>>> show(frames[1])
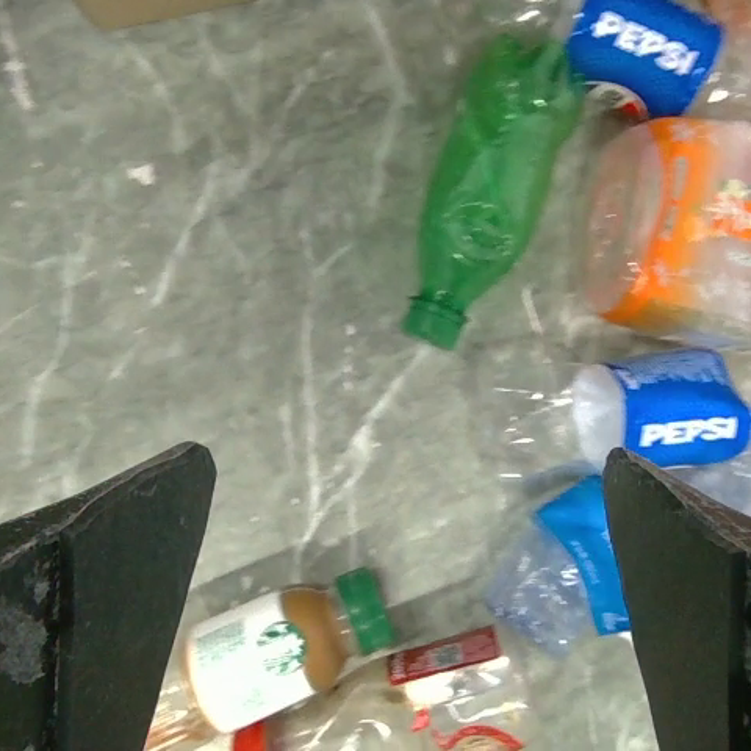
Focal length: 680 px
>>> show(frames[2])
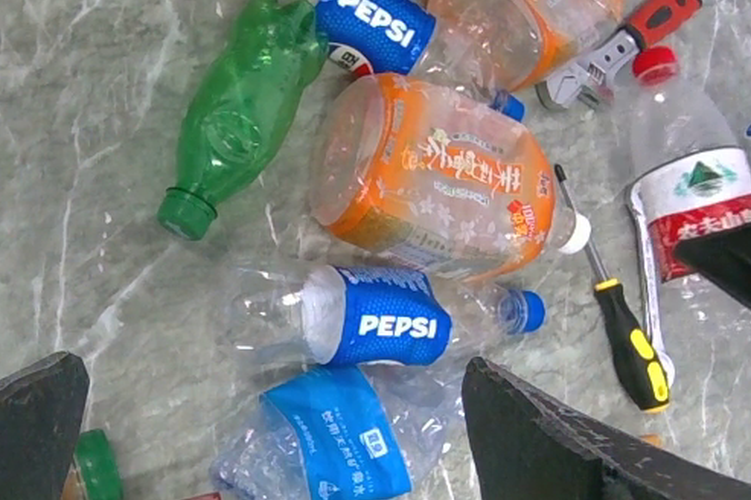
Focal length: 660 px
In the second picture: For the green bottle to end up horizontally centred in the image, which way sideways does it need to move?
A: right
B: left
A
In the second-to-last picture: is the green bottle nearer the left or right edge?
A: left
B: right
B
